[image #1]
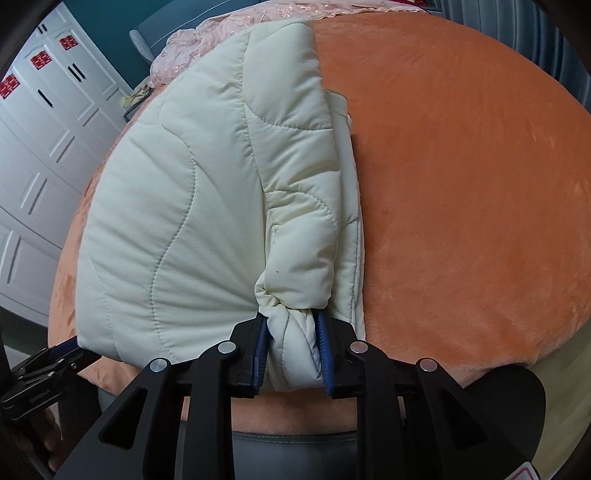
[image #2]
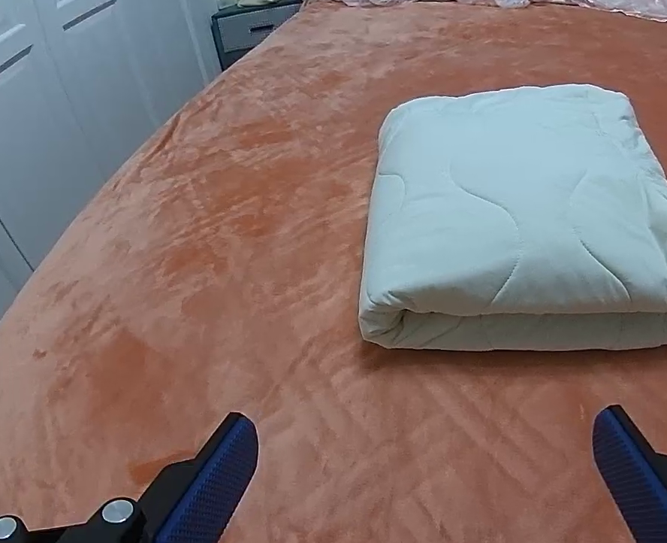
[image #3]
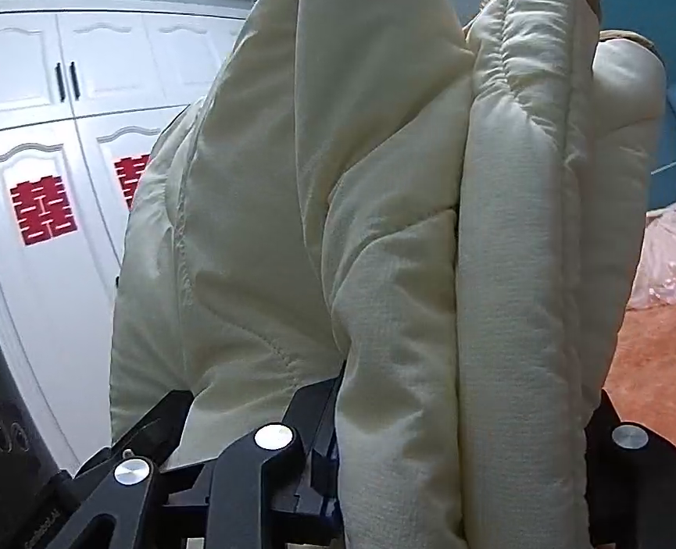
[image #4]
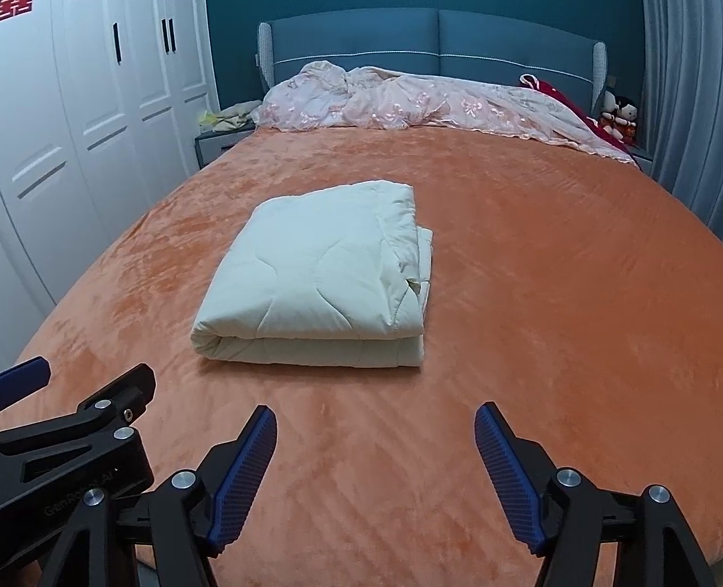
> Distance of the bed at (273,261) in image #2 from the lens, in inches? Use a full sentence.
The camera is separated from the bed at (273,261) in image #2 by 17.7 inches.
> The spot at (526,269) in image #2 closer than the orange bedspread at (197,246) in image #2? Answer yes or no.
yes
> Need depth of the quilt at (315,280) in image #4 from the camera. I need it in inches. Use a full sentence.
The quilt at (315,280) in image #4 appears at a camera distance of 13.1 inches.
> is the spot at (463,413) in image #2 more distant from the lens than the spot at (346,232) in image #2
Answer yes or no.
no
